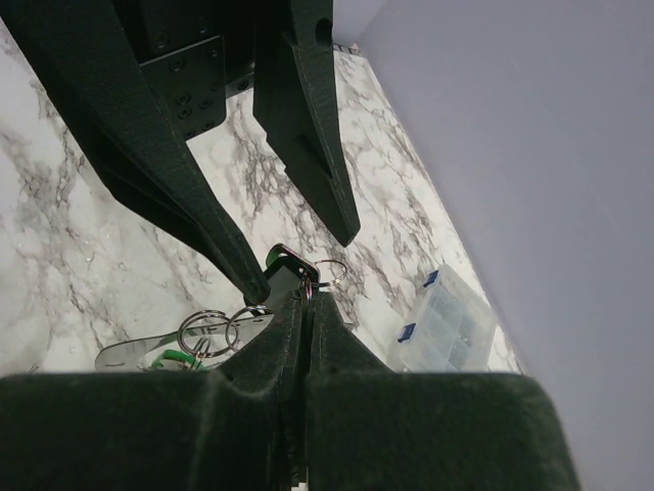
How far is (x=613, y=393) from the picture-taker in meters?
0.613

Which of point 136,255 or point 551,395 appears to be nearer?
point 136,255

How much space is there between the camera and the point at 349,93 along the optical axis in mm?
781

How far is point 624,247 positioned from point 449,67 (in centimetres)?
43.5

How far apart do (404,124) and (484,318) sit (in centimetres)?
43.8

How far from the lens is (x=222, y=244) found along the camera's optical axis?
136mm

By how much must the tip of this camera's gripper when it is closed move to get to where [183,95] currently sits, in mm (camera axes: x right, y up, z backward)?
(-51, 79, -5)

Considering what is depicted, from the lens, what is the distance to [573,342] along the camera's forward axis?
0.648m

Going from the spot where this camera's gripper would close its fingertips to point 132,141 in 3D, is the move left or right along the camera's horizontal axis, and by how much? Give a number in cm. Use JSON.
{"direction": "left", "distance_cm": 4.9}

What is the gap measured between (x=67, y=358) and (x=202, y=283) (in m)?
0.144

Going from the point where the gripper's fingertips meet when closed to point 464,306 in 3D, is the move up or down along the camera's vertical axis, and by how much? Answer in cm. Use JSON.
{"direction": "down", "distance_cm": 7.1}

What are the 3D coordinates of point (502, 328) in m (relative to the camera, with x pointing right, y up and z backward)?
(0.314, -0.147, -0.729)

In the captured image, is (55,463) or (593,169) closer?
(55,463)

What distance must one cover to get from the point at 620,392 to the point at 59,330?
0.746 m

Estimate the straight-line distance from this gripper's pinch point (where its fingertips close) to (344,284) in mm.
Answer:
414

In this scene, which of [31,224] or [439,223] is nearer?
[31,224]

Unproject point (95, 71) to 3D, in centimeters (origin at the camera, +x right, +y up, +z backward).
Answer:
(-5.8, 4.4, -9.8)

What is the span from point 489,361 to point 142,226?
1.859 ft

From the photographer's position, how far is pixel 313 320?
109mm

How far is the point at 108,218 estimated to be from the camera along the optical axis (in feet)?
1.378

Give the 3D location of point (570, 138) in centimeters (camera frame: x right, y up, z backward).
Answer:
(37.3, 17.0, -61.5)

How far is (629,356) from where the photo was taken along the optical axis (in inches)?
23.25

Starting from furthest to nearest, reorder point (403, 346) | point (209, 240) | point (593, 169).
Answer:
point (593, 169)
point (403, 346)
point (209, 240)

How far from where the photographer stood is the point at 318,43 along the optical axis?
0.135m

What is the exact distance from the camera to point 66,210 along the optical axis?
401 mm

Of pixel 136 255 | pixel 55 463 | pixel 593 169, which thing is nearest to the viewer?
pixel 55 463

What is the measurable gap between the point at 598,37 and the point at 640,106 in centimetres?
11.9
